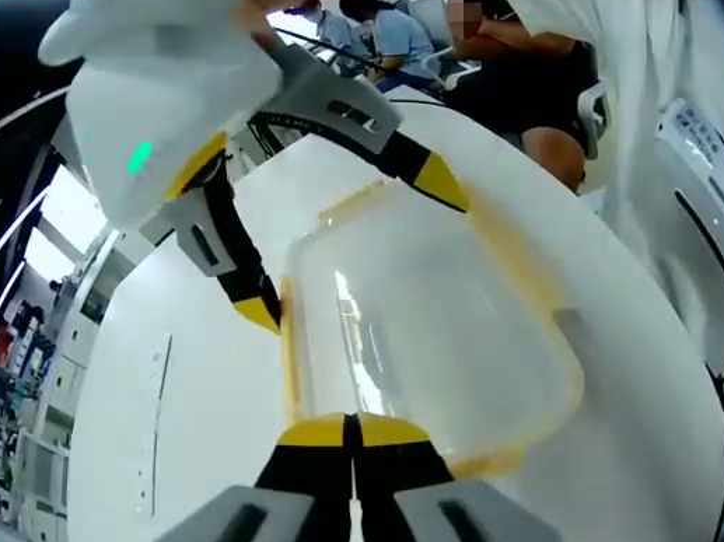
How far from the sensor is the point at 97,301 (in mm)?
2233

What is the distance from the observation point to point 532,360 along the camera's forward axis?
173mm

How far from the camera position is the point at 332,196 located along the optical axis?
1.376 feet

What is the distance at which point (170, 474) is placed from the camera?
0.240m

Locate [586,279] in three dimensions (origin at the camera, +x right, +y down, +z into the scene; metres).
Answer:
(0.176, 0.006, 0.182)

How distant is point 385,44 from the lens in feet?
4.126

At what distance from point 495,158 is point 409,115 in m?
0.240

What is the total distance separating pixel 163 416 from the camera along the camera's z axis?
308 millimetres

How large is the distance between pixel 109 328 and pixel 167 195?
95.3 centimetres

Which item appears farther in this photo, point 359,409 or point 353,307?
point 353,307

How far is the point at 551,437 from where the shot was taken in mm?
136

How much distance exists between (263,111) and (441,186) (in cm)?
9.8

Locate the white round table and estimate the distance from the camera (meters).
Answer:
[186,404], 0.301 meters

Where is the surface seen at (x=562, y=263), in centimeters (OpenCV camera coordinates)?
(16.4, -0.6, 20.1)

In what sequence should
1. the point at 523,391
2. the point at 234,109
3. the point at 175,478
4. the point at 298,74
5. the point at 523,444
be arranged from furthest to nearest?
the point at 175,478 > the point at 523,391 > the point at 523,444 > the point at 298,74 > the point at 234,109

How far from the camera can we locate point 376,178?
0.397 meters

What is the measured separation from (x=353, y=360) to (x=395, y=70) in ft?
5.375
